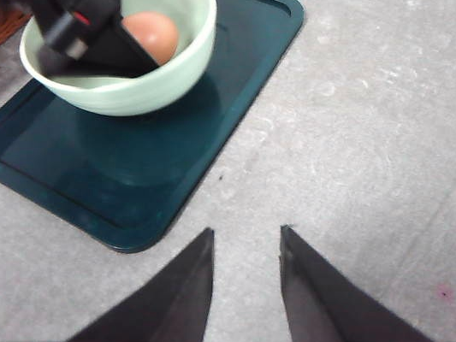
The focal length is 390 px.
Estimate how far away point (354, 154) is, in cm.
28.5
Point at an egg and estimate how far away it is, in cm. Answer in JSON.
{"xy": [151, 28], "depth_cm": 27.6}
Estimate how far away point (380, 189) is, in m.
0.271
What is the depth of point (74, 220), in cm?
25.1
